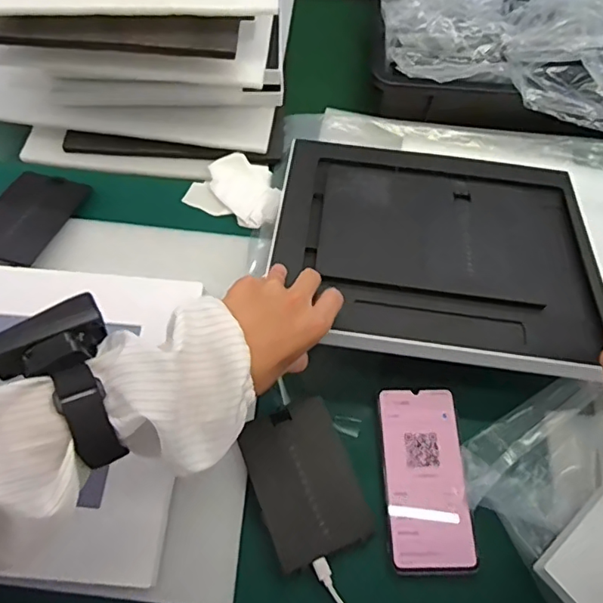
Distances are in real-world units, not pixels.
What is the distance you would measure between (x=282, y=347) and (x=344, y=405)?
0.145 m

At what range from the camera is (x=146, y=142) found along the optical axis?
1.955 feet

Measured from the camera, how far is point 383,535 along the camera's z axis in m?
0.436

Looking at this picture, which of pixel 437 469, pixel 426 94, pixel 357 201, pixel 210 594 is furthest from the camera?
pixel 426 94

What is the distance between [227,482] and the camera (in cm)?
44.8

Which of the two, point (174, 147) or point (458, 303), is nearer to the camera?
point (458, 303)

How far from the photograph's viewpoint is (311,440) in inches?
17.94

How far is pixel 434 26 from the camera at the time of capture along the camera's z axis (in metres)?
0.580

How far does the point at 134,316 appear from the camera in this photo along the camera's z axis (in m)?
0.466

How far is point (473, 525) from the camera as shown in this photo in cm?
43.4

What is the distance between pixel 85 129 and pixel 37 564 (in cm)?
44.0

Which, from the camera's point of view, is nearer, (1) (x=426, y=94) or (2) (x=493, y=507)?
(2) (x=493, y=507)

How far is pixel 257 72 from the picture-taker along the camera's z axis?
0.498m

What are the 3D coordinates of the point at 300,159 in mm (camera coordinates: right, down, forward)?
(-1, -151, 562)

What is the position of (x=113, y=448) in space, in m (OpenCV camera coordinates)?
(-0.117, 0.092, 0.337)

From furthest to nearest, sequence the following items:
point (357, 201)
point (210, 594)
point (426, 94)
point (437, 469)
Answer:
point (426, 94), point (357, 201), point (437, 469), point (210, 594)

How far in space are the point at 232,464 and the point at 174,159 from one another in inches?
13.32

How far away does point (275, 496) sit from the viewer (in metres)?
0.440

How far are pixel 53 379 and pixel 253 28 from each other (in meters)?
0.385

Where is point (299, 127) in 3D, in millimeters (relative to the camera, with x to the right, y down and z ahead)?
(-2, -207, 630)

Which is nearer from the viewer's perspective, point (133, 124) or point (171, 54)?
point (171, 54)

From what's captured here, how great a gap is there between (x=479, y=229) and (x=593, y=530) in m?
0.269

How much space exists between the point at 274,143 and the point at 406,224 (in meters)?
0.186
